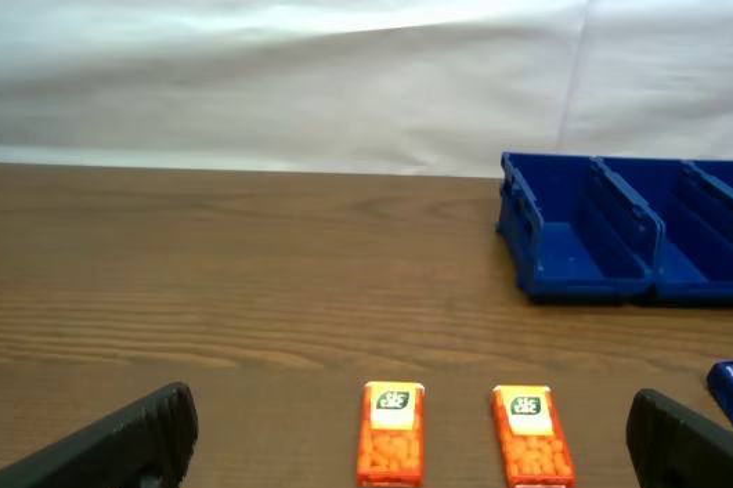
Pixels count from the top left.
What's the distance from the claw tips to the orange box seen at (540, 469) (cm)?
Around 19 cm to the orange box seen at (540, 469).
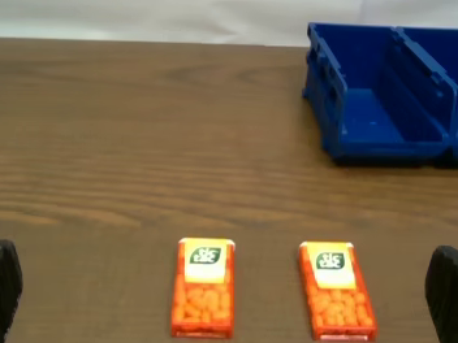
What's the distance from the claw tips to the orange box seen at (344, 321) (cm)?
Around 19 cm to the orange box seen at (344, 321).
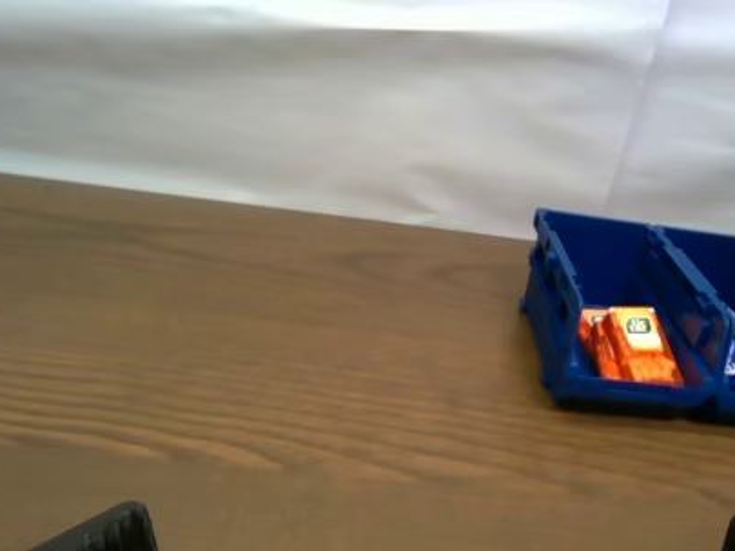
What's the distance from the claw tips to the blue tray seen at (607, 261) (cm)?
Around 43 cm to the blue tray seen at (607, 261).
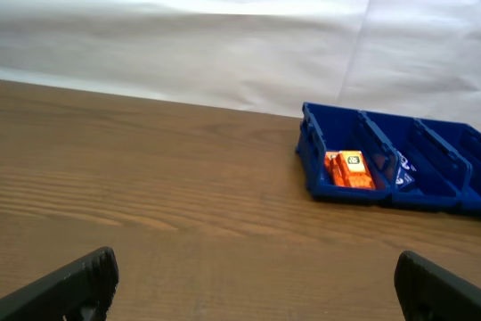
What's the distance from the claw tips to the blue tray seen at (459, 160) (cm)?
Around 40 cm to the blue tray seen at (459, 160).
